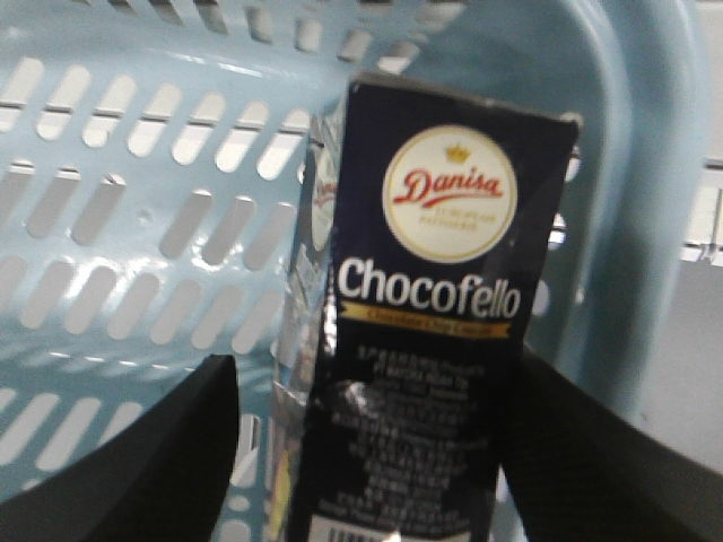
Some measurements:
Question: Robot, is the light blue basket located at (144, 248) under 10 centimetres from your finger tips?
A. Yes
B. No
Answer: B

